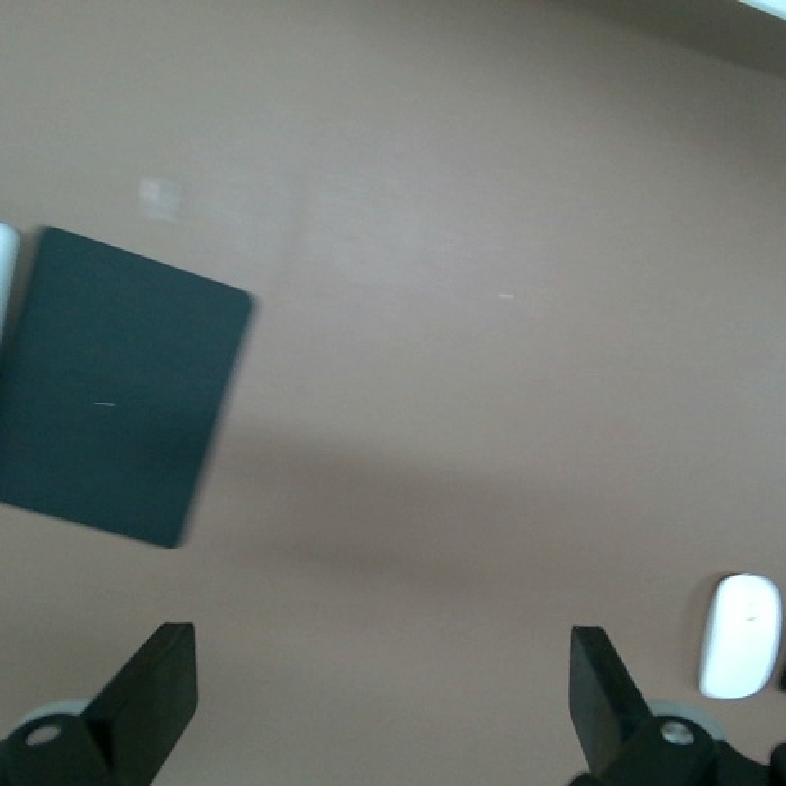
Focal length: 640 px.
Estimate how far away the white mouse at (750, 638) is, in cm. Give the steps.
True size ≈ 6.4 cm
Edge pixels: (706, 631), (778, 643)
Size in the image = √((778 − 706)² + (643 − 631)²) = 73 px
Distance = focal length × true size ÷ size in the image = 640 × 6.4 ÷ 73 = 56.1 cm
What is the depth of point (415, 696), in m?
0.53
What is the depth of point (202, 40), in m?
0.45
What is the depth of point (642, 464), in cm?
52.9
